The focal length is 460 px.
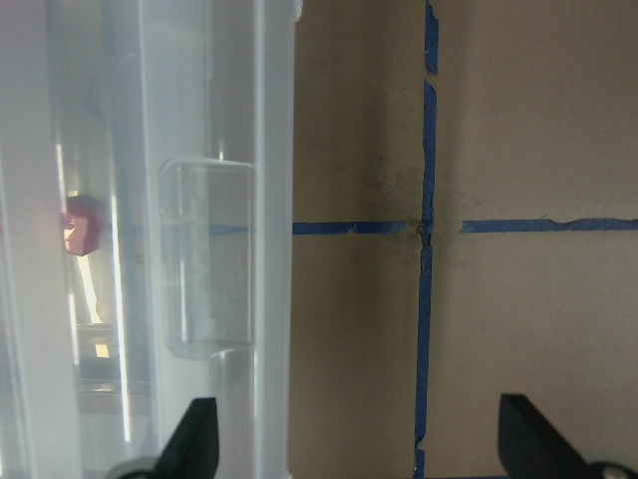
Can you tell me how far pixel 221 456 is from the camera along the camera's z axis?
225mm

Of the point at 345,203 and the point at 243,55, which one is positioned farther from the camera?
the point at 345,203

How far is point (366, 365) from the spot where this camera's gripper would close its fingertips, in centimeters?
25.0

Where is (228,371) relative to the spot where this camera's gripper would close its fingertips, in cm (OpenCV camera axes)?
(-5.6, 0.4, 5.8)

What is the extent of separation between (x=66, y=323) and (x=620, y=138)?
40.7 centimetres

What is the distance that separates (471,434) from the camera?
1.367 feet

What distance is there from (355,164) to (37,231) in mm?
233

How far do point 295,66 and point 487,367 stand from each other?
301mm

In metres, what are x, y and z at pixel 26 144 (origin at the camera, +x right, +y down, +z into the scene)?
(-0.125, -0.038, 0.191)

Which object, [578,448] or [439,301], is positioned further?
[578,448]

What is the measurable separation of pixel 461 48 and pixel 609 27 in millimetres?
116

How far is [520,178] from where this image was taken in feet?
1.225

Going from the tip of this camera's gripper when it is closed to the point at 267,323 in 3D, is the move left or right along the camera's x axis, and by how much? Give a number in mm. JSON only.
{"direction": "left", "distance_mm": 36}

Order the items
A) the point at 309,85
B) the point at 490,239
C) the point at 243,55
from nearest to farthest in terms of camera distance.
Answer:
the point at 243,55, the point at 309,85, the point at 490,239

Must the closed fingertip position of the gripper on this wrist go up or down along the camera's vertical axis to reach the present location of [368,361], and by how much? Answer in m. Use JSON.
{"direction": "down", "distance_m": 0.049}

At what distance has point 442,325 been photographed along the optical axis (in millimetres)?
396

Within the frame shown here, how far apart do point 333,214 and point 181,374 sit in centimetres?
19.3

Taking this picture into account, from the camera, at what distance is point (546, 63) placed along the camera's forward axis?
357 mm

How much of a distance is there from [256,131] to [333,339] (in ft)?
0.810

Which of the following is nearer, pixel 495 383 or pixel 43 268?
pixel 43 268

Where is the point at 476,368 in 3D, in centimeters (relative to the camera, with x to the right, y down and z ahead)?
(13.3, 11.6, 40.4)

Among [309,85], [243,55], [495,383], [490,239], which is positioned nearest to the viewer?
[243,55]

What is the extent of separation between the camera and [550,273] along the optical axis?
389 millimetres

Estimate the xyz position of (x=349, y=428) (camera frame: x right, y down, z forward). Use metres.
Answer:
(0.022, 0.172, 0.413)

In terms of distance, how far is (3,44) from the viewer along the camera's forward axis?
7.26 inches

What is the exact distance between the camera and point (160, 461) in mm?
111

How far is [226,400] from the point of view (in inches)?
8.62
